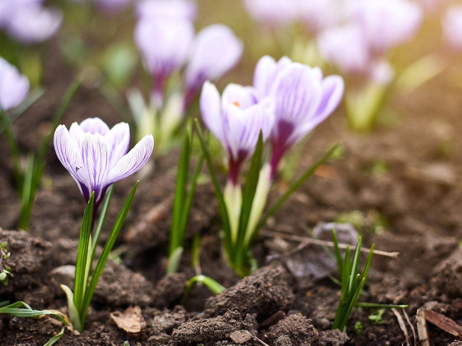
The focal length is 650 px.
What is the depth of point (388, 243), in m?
0.399
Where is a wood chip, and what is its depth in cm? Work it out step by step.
Location: (129, 319)
Edges: (110, 315), (146, 324)
Apparent size = √((146 − 110)² + (324 − 315)²) = 37 px
Real size ≈ 1.9 cm
Distance from the camera = focal length × real size / apparent size = 650 × 1.9 / 37 = 33.4 cm
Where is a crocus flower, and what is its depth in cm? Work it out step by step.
Location: (297, 102)
Edges: (272, 177), (308, 67)
Apparent size = √((308 − 272)² + (177 − 67)²) = 116 px
Real size ≈ 6.3 cm
Distance from the camera = focal length × real size / apparent size = 650 × 6.3 / 116 = 35.3 cm
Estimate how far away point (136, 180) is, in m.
0.463
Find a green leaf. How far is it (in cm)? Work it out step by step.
Location: (106, 252)
Edges: (80, 321), (138, 180)
Apparent size = √((138 − 80)² + (321 − 180)²) = 152 px
Real size ≈ 7.4 cm
Distance from the camera = focal length × real size / apparent size = 650 × 7.4 / 152 = 31.6 cm
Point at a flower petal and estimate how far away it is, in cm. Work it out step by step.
Location: (70, 157)
Edges: (57, 127), (87, 199)
Apparent size = √((87 − 57)² + (199 − 127)²) = 78 px
Real size ≈ 3.6 cm
Distance from the camera = focal length × real size / apparent size = 650 × 3.6 / 78 = 30.0 cm
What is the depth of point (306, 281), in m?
0.370
